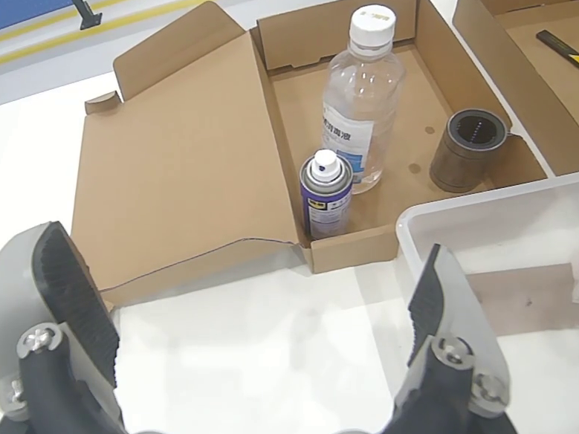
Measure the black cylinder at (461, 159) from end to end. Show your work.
True size ≈ 8.3 cm
Edges: (446, 191), (486, 110)
Size in the image = √((486 − 446)² + (191 − 110)²) = 90 px
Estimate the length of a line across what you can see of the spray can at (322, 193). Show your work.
True size ≈ 4.0 cm
Edges: (302, 195), (350, 191)
Size in the image = √((350 − 302)² + (195 − 191)²) = 48 px
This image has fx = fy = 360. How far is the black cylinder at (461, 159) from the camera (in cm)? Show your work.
Distance from the camera = focal length × true size / size in the image = 360 × 8.3 / 90 = 33.2 cm
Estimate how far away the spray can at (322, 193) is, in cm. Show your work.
Distance from the camera = focal length × true size / size in the image = 360 × 4.0 / 48 = 30.0 cm
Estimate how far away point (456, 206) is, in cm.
25.9
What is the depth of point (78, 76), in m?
2.022
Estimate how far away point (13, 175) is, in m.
0.506
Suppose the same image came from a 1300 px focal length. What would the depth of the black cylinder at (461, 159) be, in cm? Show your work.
Distance from the camera = focal length × true size / size in the image = 1300 × 8.3 / 90 = 119.9 cm
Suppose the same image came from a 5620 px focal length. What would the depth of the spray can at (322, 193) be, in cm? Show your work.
Distance from the camera = focal length × true size / size in the image = 5620 × 4.0 / 48 = 468.3 cm
